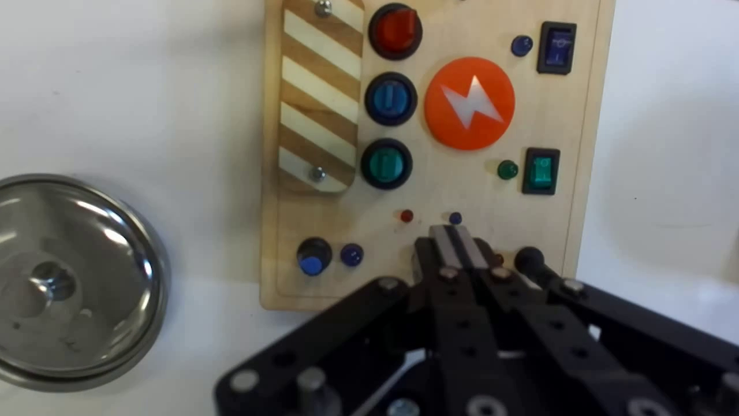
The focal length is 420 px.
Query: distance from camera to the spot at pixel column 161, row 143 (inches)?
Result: 8.1
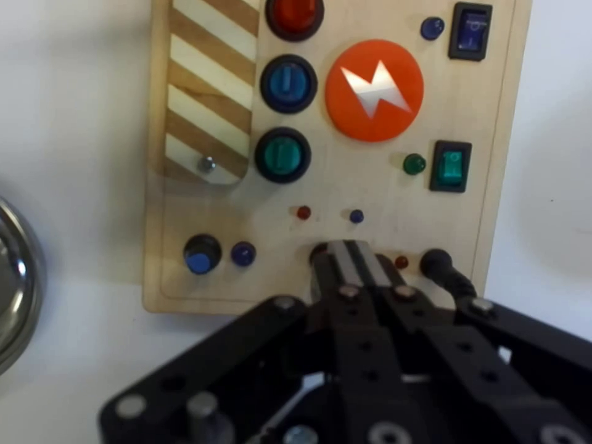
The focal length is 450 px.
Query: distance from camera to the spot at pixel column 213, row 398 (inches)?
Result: 3.5
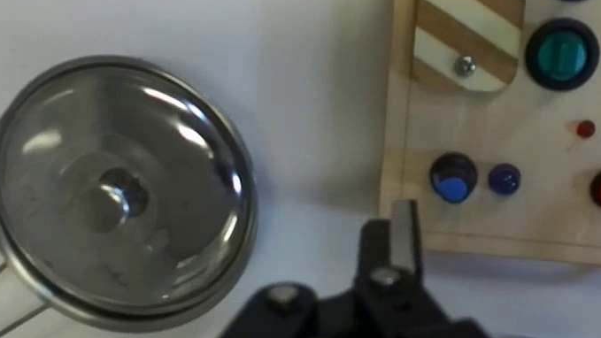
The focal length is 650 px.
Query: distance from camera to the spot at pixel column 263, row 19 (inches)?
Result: 9.5
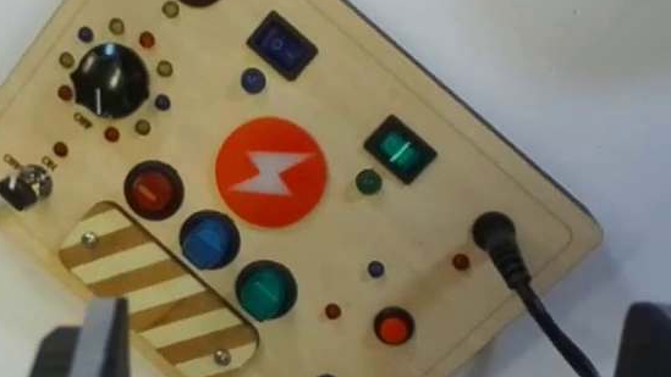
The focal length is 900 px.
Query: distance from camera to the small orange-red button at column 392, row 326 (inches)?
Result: 12.7
